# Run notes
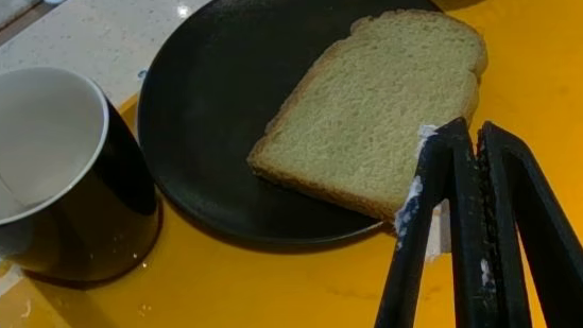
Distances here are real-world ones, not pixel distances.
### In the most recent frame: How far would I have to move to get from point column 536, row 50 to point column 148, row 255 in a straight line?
10.4 inches

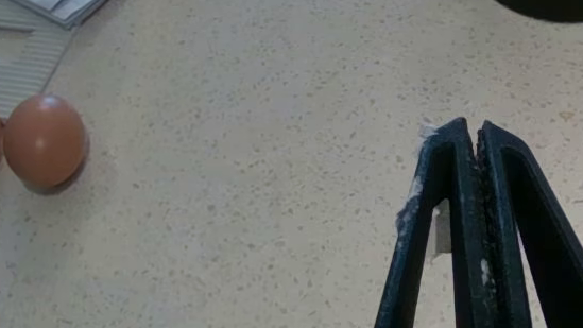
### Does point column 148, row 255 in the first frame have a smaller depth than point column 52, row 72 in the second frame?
yes

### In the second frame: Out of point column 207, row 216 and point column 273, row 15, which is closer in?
point column 207, row 216

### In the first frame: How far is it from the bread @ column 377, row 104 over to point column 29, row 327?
8.2 inches

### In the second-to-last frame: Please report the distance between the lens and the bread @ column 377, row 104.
15.0 inches

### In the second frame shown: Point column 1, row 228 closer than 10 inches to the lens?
no

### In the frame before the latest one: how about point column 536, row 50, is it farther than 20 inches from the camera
no

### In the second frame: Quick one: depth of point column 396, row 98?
16.8 inches

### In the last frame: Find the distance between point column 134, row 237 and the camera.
16.2 inches

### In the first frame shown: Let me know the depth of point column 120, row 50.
19.3 inches

